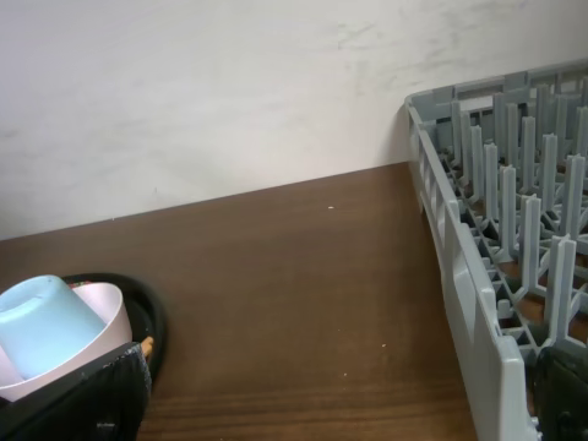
Determine whether the gripper lies to the right or left of the cup in image coordinates.
Right
Hey, if I nudge the gripper 30 cm forward, are the fingertips going to end up short of the cup?
Nope
